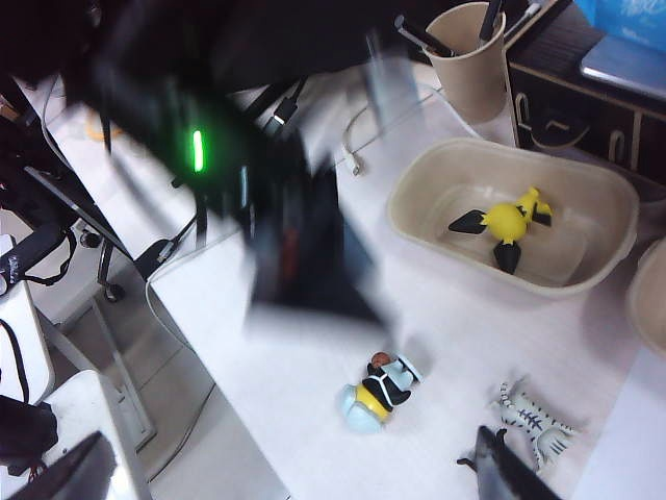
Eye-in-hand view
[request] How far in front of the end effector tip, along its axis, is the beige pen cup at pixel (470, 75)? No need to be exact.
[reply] Approximately 39 centimetres.
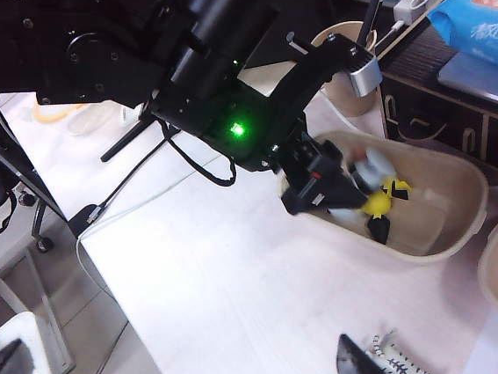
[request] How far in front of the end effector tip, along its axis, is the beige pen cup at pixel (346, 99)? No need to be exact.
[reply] Approximately 41 centimetres.
